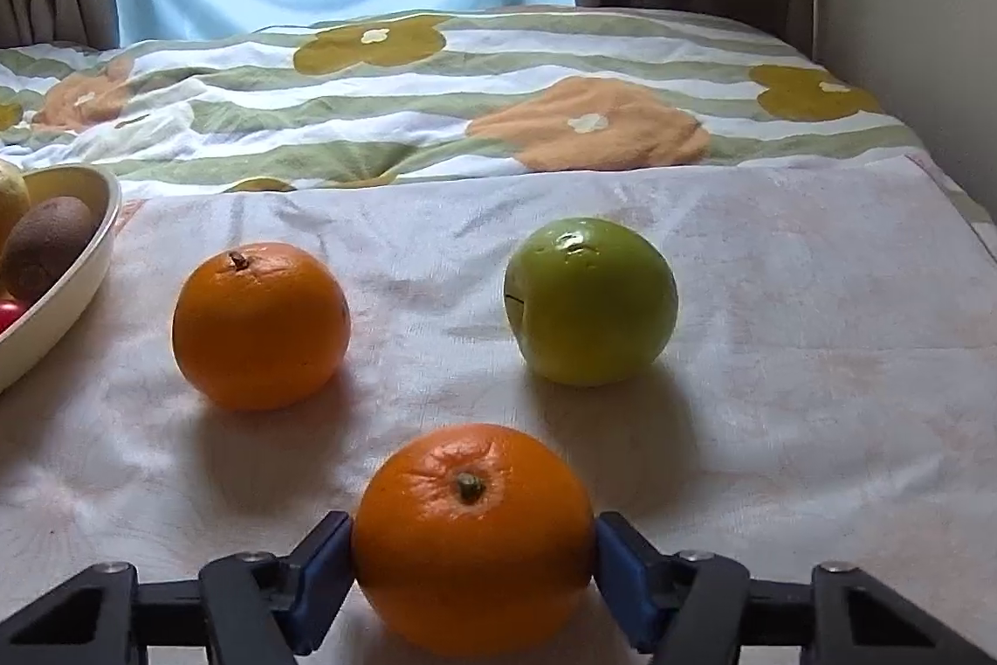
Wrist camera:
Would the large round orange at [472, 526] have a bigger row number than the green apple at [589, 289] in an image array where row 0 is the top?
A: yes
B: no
A
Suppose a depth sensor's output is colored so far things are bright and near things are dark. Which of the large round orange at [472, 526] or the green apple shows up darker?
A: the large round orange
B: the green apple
A
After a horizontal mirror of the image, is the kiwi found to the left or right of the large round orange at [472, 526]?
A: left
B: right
B
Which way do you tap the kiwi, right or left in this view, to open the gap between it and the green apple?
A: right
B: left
B
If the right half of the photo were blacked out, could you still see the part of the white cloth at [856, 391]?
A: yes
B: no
B
